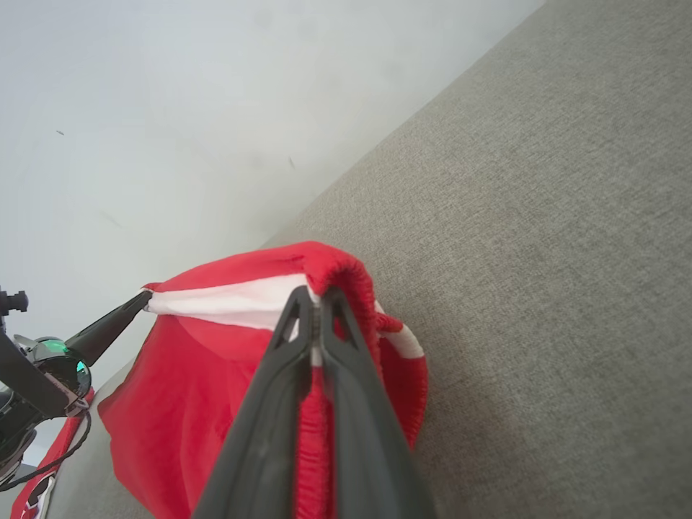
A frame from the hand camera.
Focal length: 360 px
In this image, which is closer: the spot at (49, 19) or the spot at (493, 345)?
Between the spot at (49, 19) and the spot at (493, 345), the lens is nearest to the spot at (493, 345).
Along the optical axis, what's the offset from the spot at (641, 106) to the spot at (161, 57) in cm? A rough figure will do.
The spot at (161, 57) is more remote from the camera than the spot at (641, 106) by 26cm.
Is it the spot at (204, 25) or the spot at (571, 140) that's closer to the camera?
When the spot at (204, 25) and the spot at (571, 140) are compared by distance to the camera, the closer is the spot at (571, 140).
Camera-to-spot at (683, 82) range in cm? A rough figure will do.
In camera coordinates, the spot at (683, 82) has a depth of 12cm.
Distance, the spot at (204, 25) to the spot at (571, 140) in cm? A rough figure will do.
In the real scene, the spot at (204, 25) and the spot at (571, 140) are separated by 40cm, point to point.
